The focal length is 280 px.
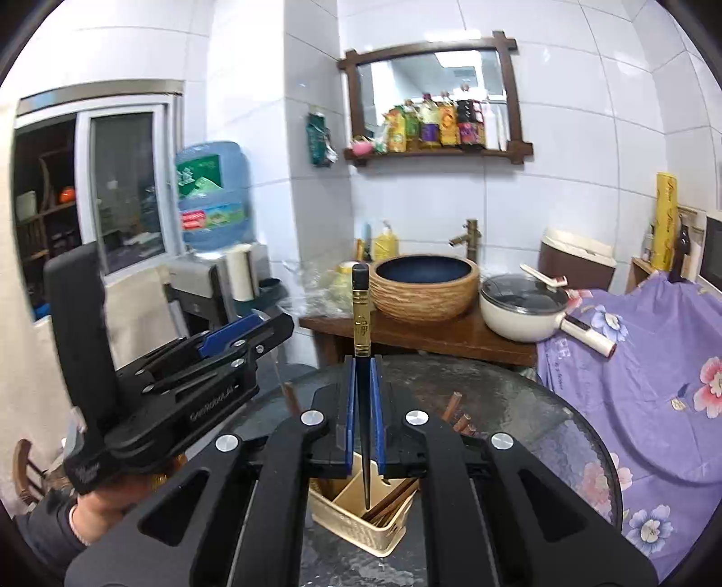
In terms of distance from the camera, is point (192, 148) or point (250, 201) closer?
point (192, 148)

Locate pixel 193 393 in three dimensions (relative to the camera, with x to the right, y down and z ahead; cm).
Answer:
(-7.2, 4.4, 9.8)

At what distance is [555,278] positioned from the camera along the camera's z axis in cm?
71.5

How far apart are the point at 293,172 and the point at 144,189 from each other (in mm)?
686

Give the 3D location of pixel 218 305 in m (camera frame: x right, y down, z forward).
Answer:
(-0.471, 0.047, 0.832)

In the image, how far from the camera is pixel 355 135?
1069mm

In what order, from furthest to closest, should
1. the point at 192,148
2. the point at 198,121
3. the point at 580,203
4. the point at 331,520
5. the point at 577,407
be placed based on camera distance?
the point at 198,121 → the point at 580,203 → the point at 192,148 → the point at 577,407 → the point at 331,520

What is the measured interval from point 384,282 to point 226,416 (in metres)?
0.729

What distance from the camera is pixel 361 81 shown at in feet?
3.205

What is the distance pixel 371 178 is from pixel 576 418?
113.0cm

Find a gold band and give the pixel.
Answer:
(362, 325)

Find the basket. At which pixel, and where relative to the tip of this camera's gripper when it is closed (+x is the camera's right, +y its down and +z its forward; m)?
(358,523), offset (-0.004, 0.189, 0.072)

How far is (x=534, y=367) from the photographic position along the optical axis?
62.6 centimetres

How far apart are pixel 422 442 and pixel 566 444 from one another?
525mm

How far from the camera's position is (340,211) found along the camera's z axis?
1.153 meters

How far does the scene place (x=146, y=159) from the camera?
805 mm

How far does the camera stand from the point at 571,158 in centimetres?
73.2

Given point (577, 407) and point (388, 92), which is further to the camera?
point (388, 92)

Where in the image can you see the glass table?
[533, 416]

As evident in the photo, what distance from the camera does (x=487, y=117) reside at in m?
0.766
